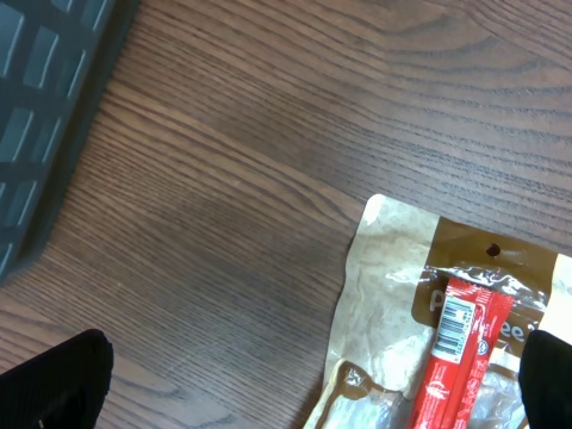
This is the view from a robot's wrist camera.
Prompt: How far left/right must the TCP travel to sit in line with the packet at (416, 249)? In millimeters, please.
Response: 64 millimetres to the right.

Prompt: would 200 millimetres of forward travel leave the gripper short of the packet at (416, 249)
Reply YES or NO.
Response: NO.

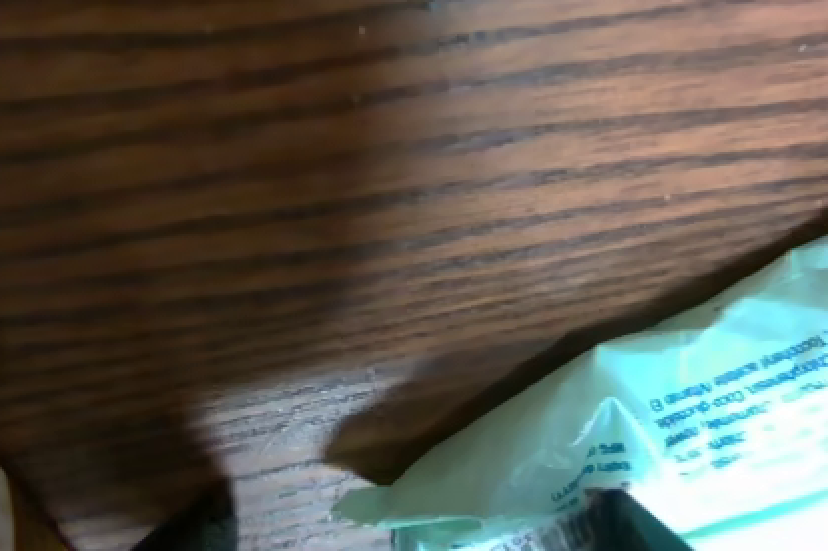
Prompt: How far left/right must the TCP travel to sit in line with the teal packet at (807, 418)? In millimeters, please.
Response: 56 millimetres to the right.

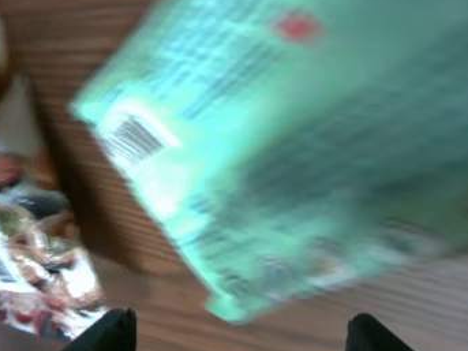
Prompt: How far left/right must the TCP travel to sit in line with the teal packet at (382, 104)? In millimeters, please.
Response: 22 millimetres to the right.

